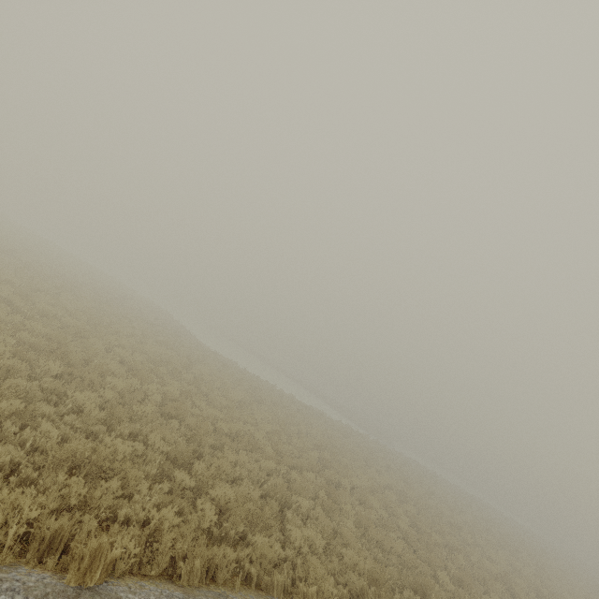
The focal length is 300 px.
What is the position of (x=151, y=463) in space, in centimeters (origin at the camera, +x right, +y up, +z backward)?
(-351, -388, -708)

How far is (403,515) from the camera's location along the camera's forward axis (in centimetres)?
1368

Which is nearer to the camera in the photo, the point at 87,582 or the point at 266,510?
the point at 87,582

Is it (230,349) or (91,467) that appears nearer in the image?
(91,467)

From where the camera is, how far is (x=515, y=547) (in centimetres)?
2150

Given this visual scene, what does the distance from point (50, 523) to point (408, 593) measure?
8311 mm

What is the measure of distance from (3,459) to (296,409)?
22.8 meters

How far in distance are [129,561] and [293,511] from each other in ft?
18.1

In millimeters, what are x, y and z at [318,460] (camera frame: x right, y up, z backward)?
(1039, -8743, -16219)

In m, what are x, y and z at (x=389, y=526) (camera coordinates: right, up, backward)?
(3.49, -8.76, -11.56)

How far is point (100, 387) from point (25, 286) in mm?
9870

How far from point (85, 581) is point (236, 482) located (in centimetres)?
562

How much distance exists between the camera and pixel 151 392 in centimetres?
1081

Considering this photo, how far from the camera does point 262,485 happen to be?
380 inches

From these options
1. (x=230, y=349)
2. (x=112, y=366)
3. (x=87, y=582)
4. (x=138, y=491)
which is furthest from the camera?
(x=230, y=349)

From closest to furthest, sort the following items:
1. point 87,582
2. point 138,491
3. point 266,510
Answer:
point 87,582 < point 138,491 < point 266,510

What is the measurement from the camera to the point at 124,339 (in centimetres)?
1595

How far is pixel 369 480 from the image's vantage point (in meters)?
16.1

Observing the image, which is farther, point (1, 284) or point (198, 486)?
point (1, 284)

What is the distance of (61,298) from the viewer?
53.1ft
